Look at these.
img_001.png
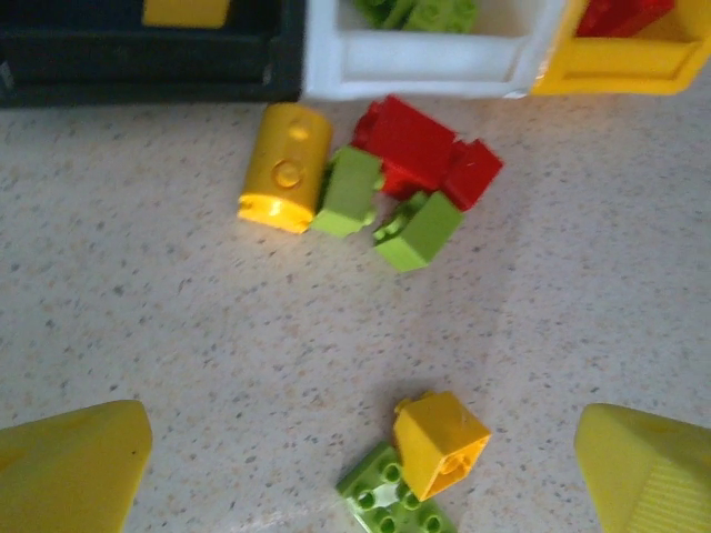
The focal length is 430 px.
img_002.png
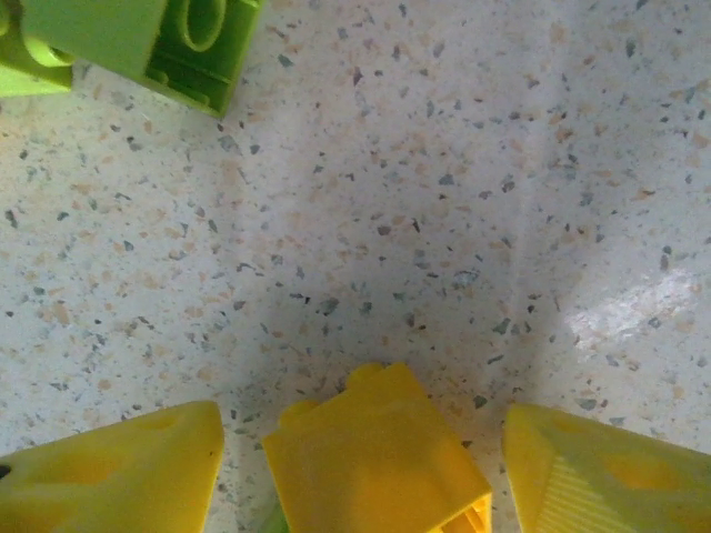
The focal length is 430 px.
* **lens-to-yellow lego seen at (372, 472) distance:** 7.2 cm
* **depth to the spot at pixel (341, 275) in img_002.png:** 9.5 cm
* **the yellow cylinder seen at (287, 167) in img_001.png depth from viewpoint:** 17.8 cm
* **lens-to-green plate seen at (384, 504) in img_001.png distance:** 19.6 cm
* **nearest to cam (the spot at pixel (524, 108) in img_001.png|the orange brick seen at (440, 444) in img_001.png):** The orange brick seen at (440, 444) in img_001.png
